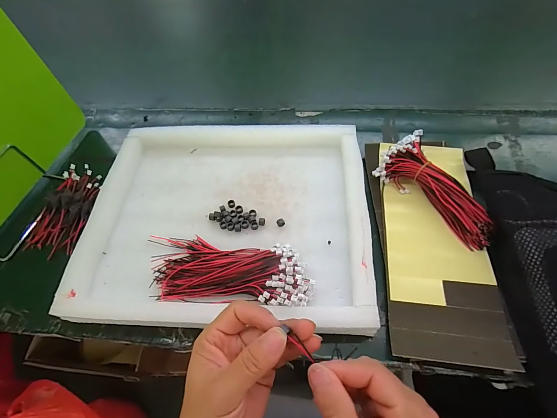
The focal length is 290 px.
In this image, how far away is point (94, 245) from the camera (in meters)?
0.369

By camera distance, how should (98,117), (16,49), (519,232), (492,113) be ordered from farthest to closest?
(98,117)
(492,113)
(16,49)
(519,232)

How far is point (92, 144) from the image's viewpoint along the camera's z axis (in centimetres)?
52.1

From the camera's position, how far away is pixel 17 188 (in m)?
0.434

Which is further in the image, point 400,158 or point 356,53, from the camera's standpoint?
point 356,53

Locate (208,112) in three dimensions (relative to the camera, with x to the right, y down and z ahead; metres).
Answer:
(-0.129, -0.179, 0.538)

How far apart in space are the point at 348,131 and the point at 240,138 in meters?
0.166

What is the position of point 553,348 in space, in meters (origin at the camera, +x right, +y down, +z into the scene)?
(0.279, 0.141, 0.294)

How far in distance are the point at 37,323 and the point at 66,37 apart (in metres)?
0.657

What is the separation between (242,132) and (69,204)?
27.5 centimetres

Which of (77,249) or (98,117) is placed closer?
(77,249)

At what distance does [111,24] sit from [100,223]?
2.133ft

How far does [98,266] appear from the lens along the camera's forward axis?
36.0 centimetres

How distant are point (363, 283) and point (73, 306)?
32.7 cm

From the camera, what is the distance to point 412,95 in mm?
675

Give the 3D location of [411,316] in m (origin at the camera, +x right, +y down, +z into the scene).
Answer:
(0.149, 0.120, 0.325)

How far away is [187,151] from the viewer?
1.498 ft

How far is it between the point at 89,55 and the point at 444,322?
2.993 ft

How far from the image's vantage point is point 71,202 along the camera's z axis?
42.3cm

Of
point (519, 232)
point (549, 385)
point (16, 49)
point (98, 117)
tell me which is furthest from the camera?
point (98, 117)

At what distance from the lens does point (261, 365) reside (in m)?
0.195

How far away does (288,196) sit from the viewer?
411mm
